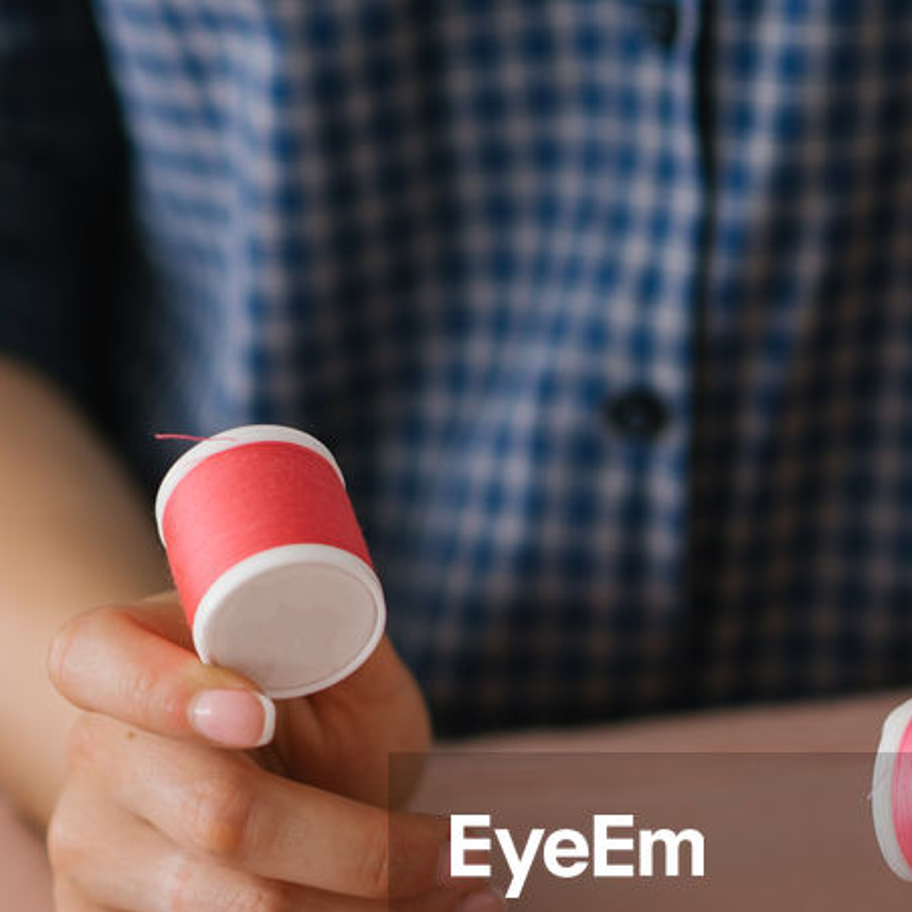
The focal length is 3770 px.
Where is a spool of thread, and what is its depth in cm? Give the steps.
Location: (269, 559)
Opposite edges: (215, 435), (324, 688)
Apparent size = sqrt((324 - 215)^2 + (688 - 435)^2) = 275 px
Real size: about 5.1 cm
Distance from the camera = focal length * real size / apparent size = 3770 * 5.1 / 275 = 69.9 cm
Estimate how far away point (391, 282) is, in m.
0.945
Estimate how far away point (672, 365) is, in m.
0.928
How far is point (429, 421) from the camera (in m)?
0.962
